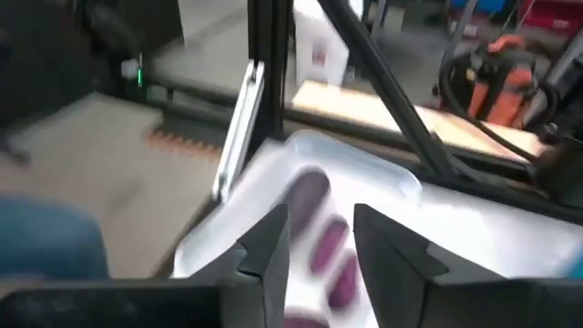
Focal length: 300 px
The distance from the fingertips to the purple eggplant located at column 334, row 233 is 18 cm.
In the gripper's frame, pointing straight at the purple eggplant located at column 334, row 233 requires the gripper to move down.
